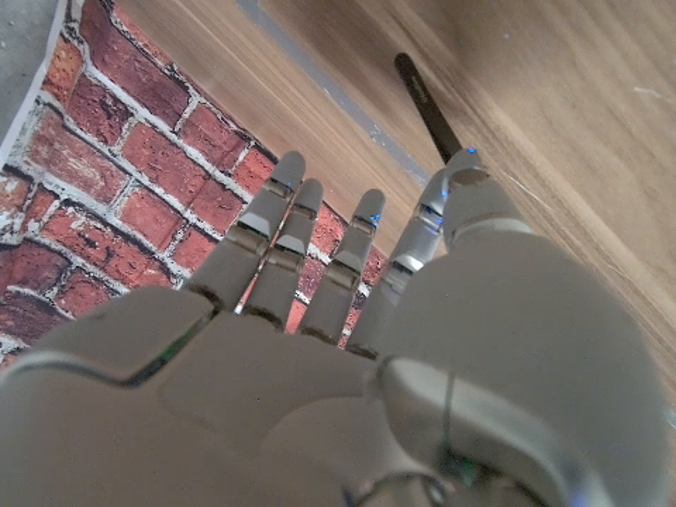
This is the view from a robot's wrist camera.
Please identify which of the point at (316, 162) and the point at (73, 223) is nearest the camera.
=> point at (316, 162)
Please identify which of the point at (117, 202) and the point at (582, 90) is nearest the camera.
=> point at (582, 90)
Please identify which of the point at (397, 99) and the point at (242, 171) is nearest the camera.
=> point at (397, 99)
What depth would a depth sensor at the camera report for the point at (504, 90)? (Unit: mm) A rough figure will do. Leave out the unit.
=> 134
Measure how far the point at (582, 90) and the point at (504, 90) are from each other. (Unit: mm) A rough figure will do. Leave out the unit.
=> 28
